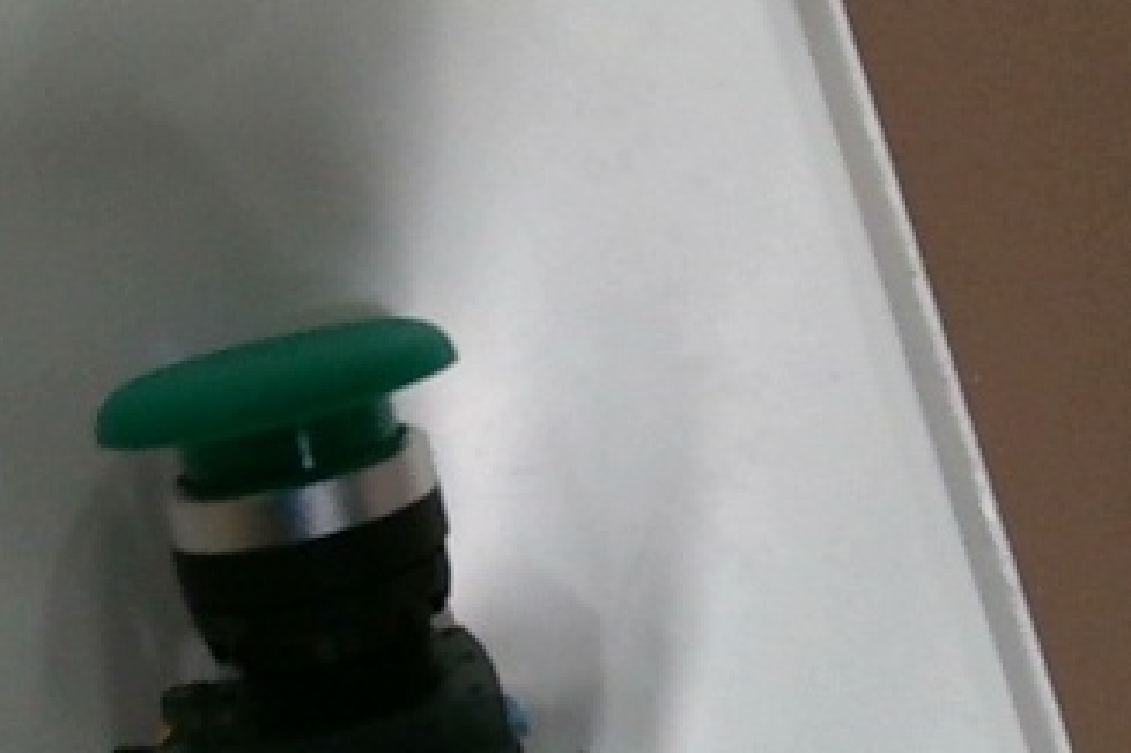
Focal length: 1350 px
What's the physical length of the small green-capped button located at <265, 414>? Reply in plain English.
Answer: In real life, the small green-capped button located at <265, 414> is about 1.3 inches long.
I need the width of the small green-capped button located at <265, 414>. Reply in plain English.
Answer: The small green-capped button located at <265, 414> has a width of 0.6 inches.
From where this photo was taken, how far away is the small green-capped button located at <265, 414>? Reply in plain English.
Answer: Along the camera's viewing axis, the small green-capped button located at <265, 414> is 5.5 inches out.
